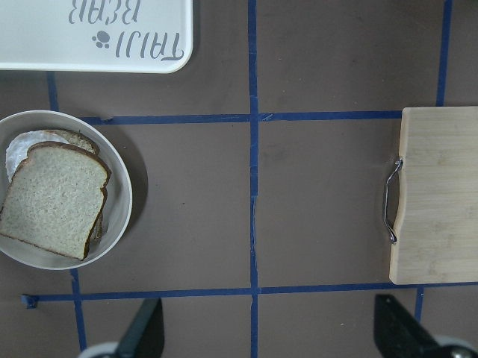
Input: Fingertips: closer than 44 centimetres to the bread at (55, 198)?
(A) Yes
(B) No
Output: (A) Yes
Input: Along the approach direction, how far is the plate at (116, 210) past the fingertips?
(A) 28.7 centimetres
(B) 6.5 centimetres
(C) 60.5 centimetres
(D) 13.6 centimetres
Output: (A) 28.7 centimetres
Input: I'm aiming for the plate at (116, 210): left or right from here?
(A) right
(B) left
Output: (B) left
